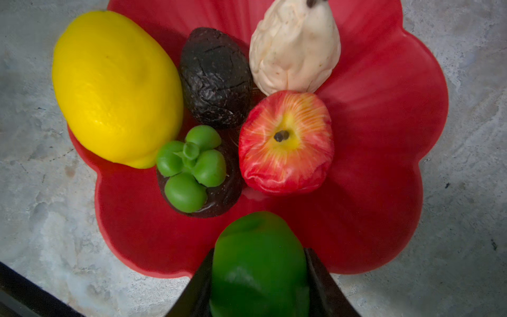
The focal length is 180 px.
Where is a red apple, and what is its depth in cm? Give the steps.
Location: (285, 143)
Opposite edges: (239, 145), (333, 139)
Apparent size = sqrt((333 - 239)^2 + (145 - 139)^2) = 94 px
Actual size: about 5.6 cm
Distance from the camera = focal length * actual size / apparent size = 180 * 5.6 / 94 = 10.7 cm
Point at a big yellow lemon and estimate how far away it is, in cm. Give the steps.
Location: (115, 87)
Opposite edges: (78, 139), (154, 39)
Apparent size = sqrt((154 - 78)^2 + (139 - 39)^2) = 126 px
Actual size: about 7.2 cm
Distance from the camera = focal length * actual size / apparent size = 180 * 7.2 / 126 = 10.3 cm
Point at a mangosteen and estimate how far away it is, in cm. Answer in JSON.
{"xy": [197, 175], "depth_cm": 10.4}
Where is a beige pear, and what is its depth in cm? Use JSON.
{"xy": [294, 46], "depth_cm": 9.9}
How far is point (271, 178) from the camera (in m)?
0.104
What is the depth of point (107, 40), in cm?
9.7
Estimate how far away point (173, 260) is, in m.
0.117
